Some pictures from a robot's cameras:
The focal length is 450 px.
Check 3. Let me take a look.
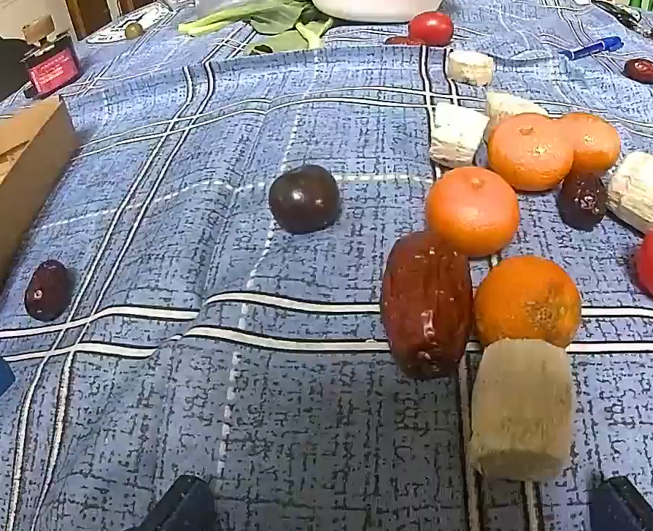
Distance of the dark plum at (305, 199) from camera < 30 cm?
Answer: Yes
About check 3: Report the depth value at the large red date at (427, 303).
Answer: 11.7 cm
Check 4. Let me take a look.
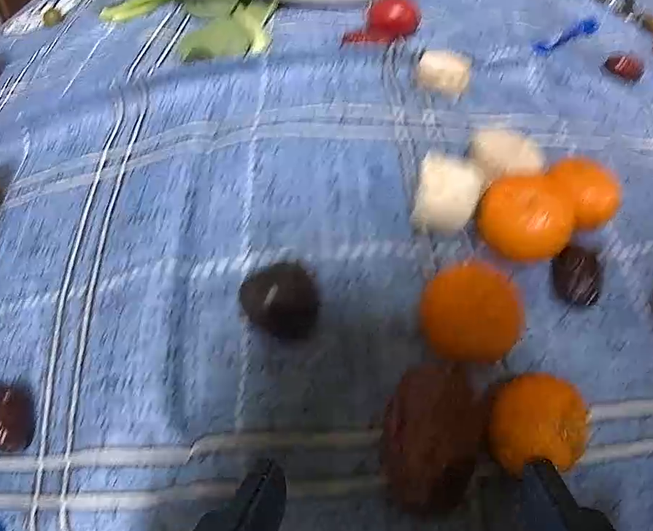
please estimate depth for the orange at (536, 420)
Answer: 10.6 cm
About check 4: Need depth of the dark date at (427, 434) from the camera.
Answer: 10.9 cm
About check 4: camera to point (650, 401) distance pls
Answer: 12.6 cm
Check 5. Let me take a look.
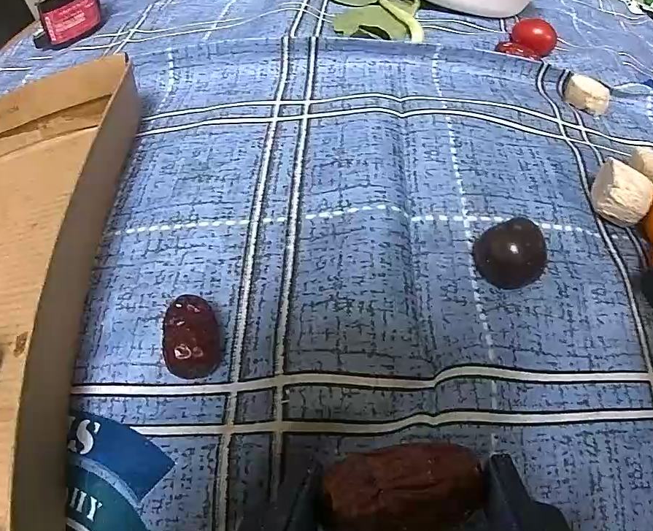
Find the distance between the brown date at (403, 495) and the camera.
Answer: 9.0 cm
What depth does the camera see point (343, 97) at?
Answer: 22.9 cm
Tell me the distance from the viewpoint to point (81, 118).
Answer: 22.2 cm
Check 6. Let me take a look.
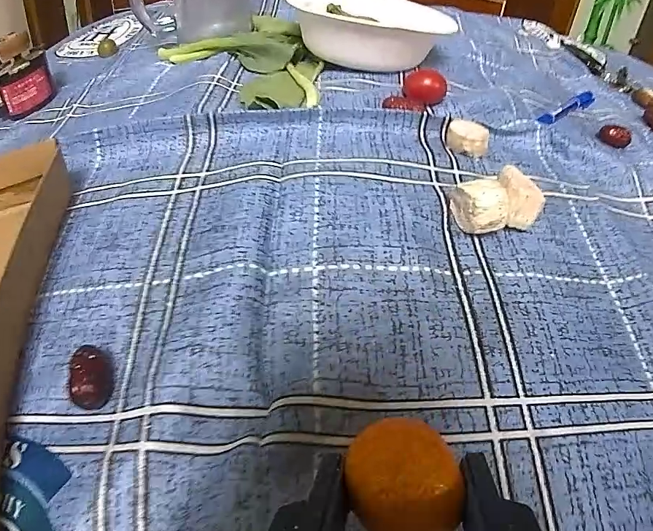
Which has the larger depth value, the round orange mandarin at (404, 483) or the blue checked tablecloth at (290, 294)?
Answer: The blue checked tablecloth
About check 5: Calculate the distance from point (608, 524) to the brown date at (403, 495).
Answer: 7.6 cm
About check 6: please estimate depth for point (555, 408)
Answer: 16.0 cm
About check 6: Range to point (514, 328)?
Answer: 18.9 cm
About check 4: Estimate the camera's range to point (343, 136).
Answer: 20.7 cm
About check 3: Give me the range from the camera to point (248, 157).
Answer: 21.5 cm
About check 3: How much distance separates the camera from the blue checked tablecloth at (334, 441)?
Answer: 11.5 cm
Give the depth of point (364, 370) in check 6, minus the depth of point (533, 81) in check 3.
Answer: -8.5 cm
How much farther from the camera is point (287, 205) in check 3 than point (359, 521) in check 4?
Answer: 5.3 cm
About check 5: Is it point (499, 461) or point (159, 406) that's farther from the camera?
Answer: Point (159, 406)
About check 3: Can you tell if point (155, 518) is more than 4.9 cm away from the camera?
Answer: Yes
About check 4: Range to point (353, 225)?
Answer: 17.5 cm
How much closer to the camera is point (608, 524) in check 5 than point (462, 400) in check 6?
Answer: 6.3 cm
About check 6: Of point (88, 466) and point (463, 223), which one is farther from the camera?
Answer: Point (463, 223)
